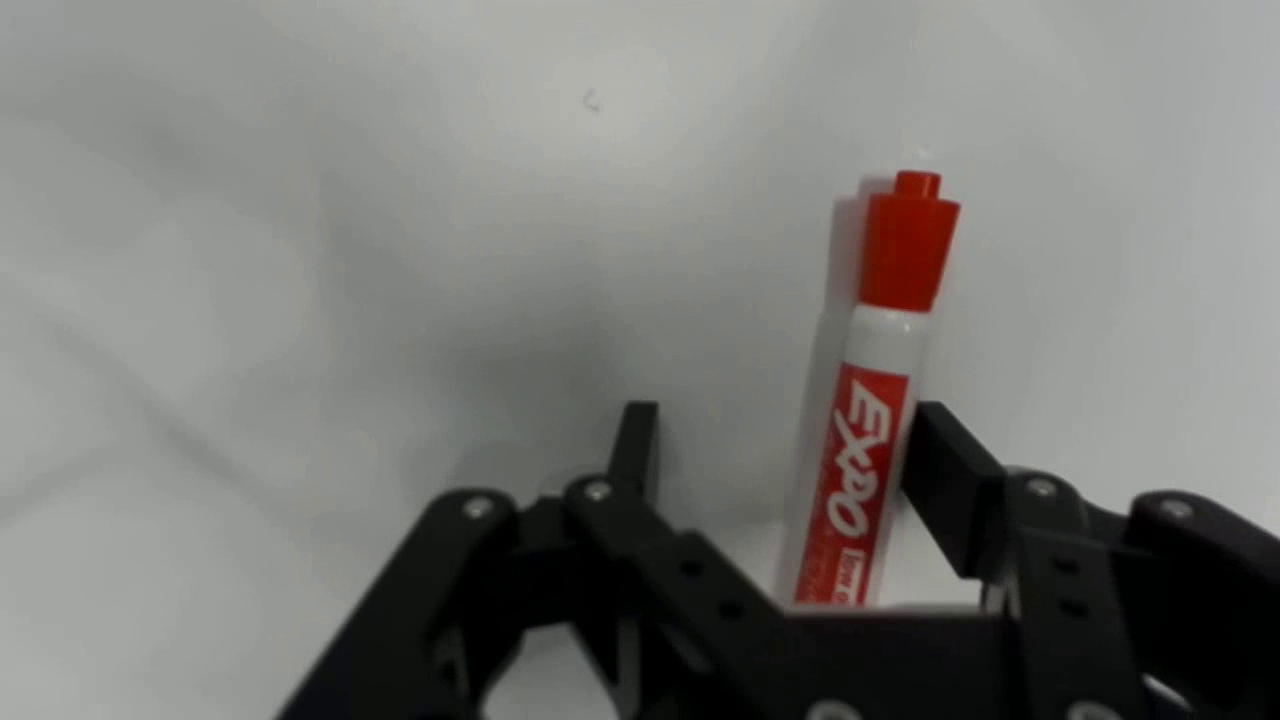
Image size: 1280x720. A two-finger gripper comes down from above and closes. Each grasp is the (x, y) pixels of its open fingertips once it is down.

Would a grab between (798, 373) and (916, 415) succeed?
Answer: Yes

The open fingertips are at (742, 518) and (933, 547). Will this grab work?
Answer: Yes

